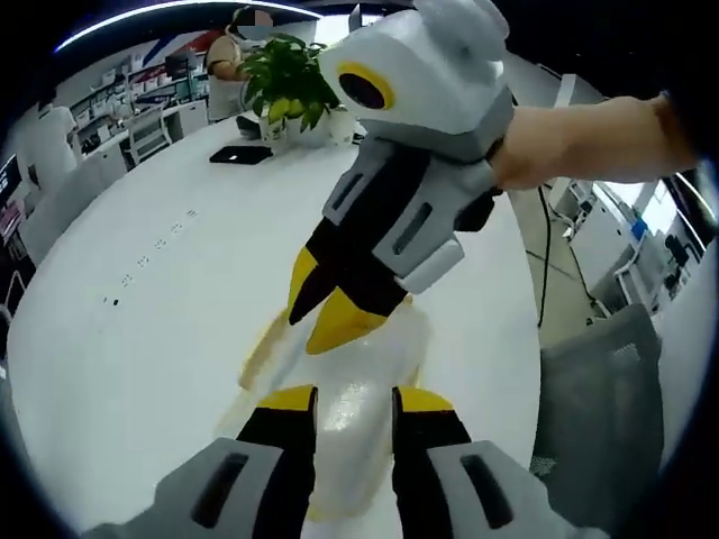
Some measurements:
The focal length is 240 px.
Operator: is pixel column 210, row 329 nearer to camera compared to pixel column 374, row 121
Robot: No.
Operator: is pixel column 344, row 76 nearer to camera compared to pixel column 356, row 136
Robot: Yes.
Operator: is pixel column 210, row 239 nearer to camera compared to pixel column 326, row 84
Robot: Yes.
Operator: How far is pixel column 344, row 76 located from pixel column 374, row 121? Answer in a sentence.
Robot: The segment joining pixel column 344, row 76 and pixel column 374, row 121 has a length of 3.8 cm.
Operator: Can you estimate how far pixel column 210, row 239 is from pixel column 210, row 329? Answer in a sentence.
Robot: The actual distance between pixel column 210, row 329 and pixel column 210, row 239 is close to 15.2 cm.
Operator: At what distance from the camera does pixel column 193, row 198 appear? Answer in a sentence.
Robot: Judging by eye, pixel column 193, row 198 is 36.9 cm from the camera.
